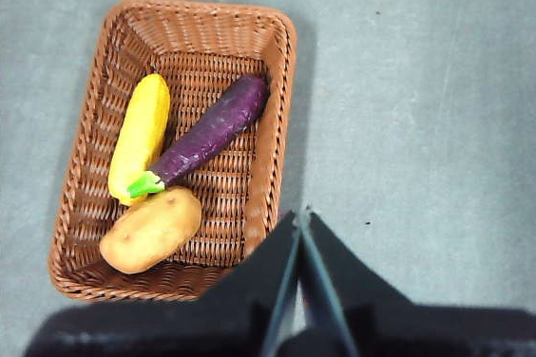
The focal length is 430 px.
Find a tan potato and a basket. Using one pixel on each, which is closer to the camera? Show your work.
Tan potato: at (151, 231), depth ≈ 36.8 cm
Basket: at (270, 83), depth ≈ 44.5 cm
Compare the depths: 36.8 < 44.5
Closer to the camera: tan potato
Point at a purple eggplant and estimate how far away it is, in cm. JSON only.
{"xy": [208, 134], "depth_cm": 40.2}
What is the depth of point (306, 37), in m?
0.495
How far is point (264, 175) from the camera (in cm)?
40.4
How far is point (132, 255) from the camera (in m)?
0.368
